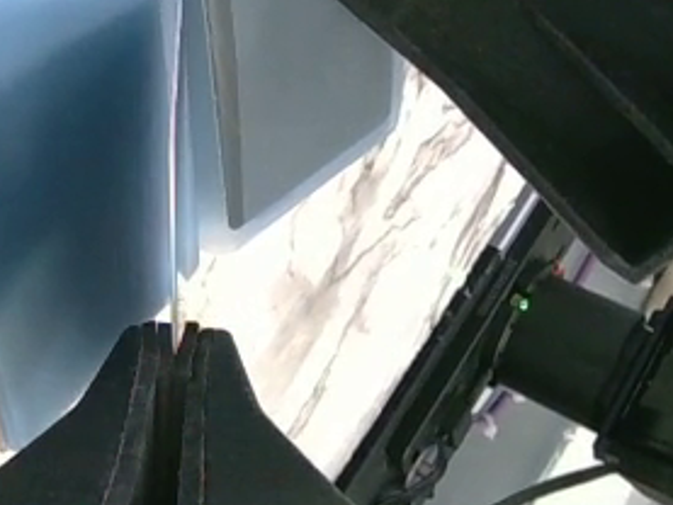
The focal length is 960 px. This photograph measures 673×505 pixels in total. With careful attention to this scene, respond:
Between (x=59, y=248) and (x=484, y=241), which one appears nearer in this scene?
(x=59, y=248)

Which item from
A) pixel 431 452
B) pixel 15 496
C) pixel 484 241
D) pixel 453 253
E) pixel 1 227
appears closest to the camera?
pixel 15 496

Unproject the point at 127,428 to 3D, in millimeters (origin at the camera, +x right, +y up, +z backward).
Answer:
(-22, -18, -97)

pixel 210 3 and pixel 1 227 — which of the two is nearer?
pixel 1 227

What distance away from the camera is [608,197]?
18.9 centimetres

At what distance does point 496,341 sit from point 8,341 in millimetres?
346

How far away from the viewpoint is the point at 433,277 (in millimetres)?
393

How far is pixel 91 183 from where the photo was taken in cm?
15.6

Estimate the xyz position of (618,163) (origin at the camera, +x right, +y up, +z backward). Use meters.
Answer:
(0.052, 0.017, -0.186)

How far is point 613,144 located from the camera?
18.4 centimetres

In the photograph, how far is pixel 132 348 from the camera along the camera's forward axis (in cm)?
12.6

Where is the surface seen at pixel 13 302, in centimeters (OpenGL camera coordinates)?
(-5.2, -0.8, -14.9)

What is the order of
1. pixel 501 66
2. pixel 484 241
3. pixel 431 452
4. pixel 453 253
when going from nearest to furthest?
pixel 501 66, pixel 453 253, pixel 484 241, pixel 431 452

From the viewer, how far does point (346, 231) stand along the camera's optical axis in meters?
0.296

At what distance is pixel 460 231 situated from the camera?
40.0 centimetres

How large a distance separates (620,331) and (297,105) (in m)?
0.308

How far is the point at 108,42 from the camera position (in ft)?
0.483

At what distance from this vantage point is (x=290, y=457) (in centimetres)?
9.1

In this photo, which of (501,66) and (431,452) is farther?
(431,452)

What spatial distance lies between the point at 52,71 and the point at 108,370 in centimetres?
4.9

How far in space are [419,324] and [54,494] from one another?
32.8 cm
